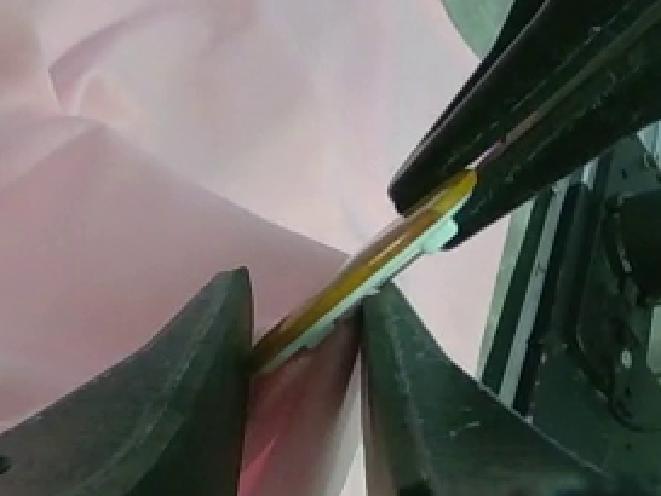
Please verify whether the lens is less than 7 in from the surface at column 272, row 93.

no

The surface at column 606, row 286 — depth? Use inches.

20.7 in

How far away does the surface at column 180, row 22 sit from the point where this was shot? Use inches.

13.0 in

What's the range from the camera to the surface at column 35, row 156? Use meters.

0.249 m

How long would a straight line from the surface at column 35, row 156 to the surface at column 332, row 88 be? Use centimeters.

17.2 cm

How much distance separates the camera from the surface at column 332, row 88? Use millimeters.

395 mm

